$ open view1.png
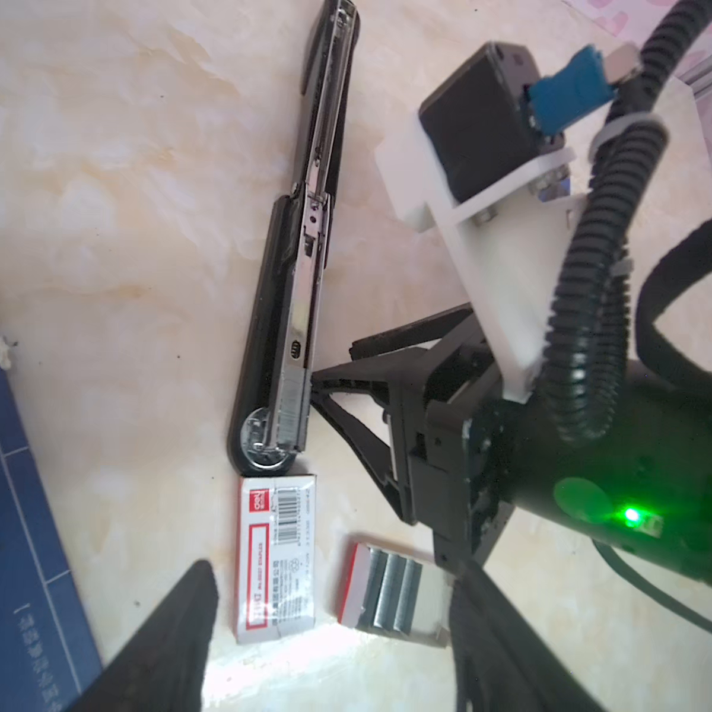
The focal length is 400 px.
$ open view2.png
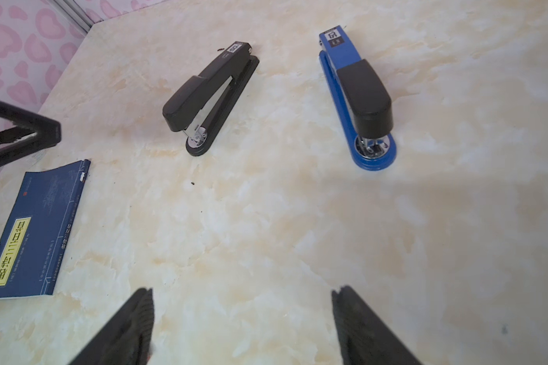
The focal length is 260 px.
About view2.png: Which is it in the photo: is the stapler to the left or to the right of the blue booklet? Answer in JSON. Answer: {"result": "right"}
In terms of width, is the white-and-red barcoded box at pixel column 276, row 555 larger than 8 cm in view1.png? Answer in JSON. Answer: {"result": false}
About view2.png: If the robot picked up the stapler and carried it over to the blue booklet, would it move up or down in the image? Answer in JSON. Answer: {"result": "down"}
